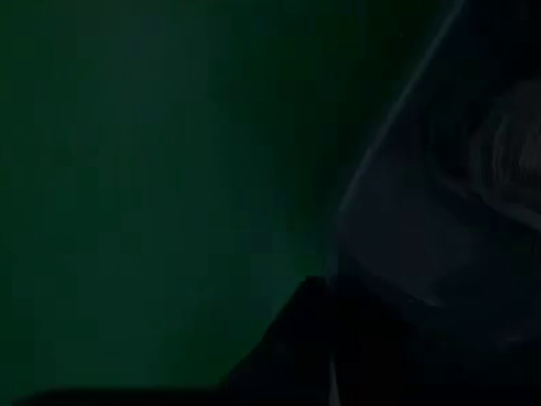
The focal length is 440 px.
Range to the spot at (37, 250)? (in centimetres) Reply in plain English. The estimated depth of the spot at (37, 250) from the camera is 21.2 cm.
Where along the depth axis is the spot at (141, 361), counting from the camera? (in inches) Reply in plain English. Along the camera's viewing axis, the spot at (141, 361) is 9.0 in out.
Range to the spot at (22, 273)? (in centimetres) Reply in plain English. The camera sees the spot at (22, 273) at a depth of 21.4 cm.
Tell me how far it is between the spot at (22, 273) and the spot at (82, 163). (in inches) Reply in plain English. The spot at (82, 163) lies at a distance from the spot at (22, 273) of about 2.5 in.
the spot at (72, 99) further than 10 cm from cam Yes.
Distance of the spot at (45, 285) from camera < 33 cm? Yes.
